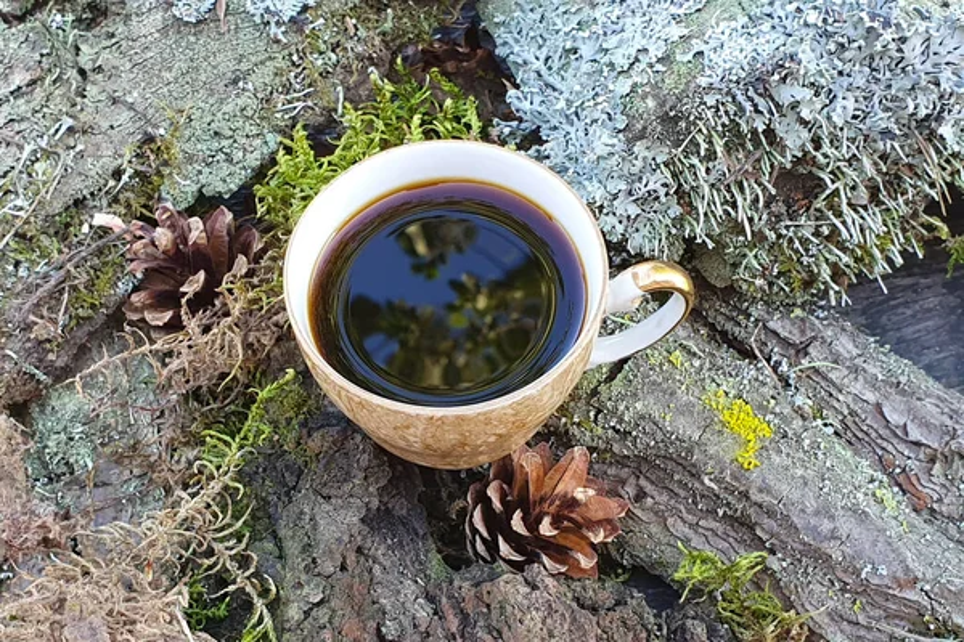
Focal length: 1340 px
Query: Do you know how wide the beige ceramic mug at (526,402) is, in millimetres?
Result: about 98mm
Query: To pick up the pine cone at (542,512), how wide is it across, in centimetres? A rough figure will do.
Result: about 4cm
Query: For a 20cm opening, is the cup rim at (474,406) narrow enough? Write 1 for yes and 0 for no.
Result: 1
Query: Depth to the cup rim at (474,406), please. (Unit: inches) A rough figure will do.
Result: about 13in
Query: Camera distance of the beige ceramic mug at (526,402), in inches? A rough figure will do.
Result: about 13in
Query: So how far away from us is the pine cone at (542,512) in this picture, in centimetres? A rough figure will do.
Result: about 36cm
